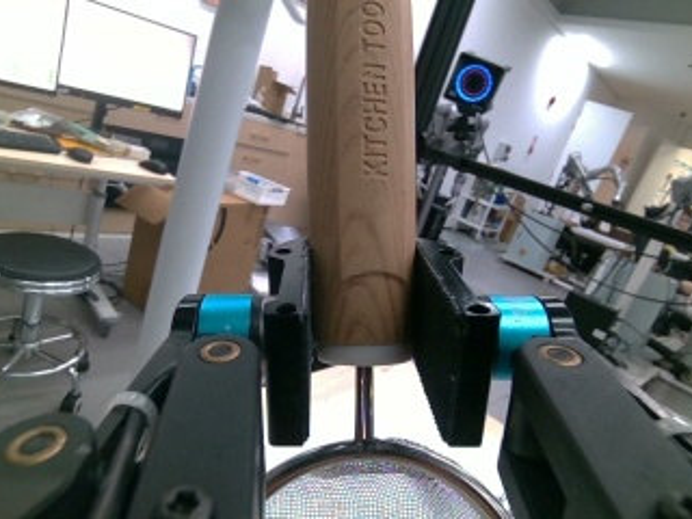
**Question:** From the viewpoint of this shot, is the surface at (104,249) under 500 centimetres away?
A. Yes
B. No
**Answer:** A

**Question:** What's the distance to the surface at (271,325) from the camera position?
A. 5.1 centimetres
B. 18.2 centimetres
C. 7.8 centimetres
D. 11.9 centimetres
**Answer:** C

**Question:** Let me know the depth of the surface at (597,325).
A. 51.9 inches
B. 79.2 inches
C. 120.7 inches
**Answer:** C

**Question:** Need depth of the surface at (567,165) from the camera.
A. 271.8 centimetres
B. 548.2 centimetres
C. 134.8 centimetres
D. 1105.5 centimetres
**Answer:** B

